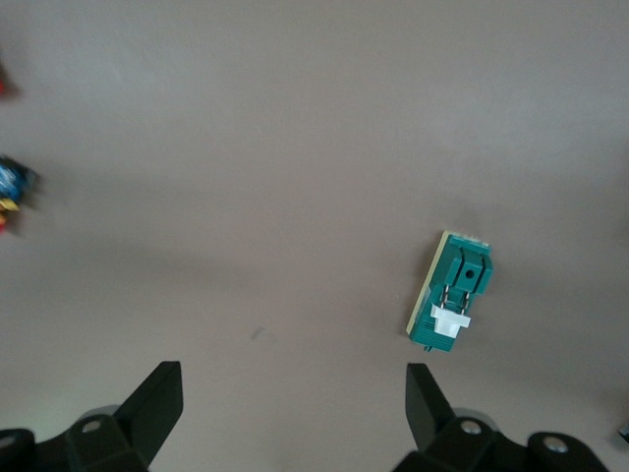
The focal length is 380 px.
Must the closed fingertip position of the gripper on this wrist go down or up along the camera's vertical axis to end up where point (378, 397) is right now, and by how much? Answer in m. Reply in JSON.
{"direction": "down", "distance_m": 0.122}

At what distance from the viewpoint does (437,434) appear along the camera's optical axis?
0.359 ft

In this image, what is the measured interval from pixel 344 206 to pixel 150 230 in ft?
0.68

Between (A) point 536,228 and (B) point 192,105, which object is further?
(A) point 536,228

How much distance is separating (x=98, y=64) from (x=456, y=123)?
0.36 metres

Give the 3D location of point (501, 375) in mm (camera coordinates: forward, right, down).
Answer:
(438, 213, 156)

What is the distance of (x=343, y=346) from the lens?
0.43 m

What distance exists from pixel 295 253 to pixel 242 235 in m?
0.06

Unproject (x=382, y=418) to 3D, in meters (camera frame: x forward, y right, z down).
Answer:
(0.450, 0.077, 0.211)

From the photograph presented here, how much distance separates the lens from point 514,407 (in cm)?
44.7

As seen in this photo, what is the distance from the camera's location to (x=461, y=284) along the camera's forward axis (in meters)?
0.37

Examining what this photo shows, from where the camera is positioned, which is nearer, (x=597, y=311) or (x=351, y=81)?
(x=351, y=81)

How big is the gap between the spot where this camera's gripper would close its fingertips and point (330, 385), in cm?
29.8

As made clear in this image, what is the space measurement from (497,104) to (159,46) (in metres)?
0.34

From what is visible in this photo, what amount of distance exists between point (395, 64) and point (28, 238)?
42.6cm

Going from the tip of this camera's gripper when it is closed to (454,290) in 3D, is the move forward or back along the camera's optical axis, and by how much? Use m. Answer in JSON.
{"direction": "forward", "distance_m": 0.213}

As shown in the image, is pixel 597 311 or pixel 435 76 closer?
pixel 435 76

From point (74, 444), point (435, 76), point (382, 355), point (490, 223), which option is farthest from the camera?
point (382, 355)

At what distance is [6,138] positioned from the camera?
15.20 inches

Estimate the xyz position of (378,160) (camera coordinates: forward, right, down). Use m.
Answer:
(0.390, 0.063, -0.081)

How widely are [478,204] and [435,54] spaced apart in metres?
0.16

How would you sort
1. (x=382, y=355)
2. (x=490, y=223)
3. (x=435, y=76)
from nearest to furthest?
1. (x=435, y=76)
2. (x=490, y=223)
3. (x=382, y=355)

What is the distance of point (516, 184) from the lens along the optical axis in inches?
15.54

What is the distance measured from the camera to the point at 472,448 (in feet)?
0.31

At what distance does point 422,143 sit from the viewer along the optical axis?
38.6cm

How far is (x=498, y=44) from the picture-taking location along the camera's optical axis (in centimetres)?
36.8

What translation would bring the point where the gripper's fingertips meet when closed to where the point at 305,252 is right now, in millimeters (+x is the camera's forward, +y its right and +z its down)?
(246, -3, -49)
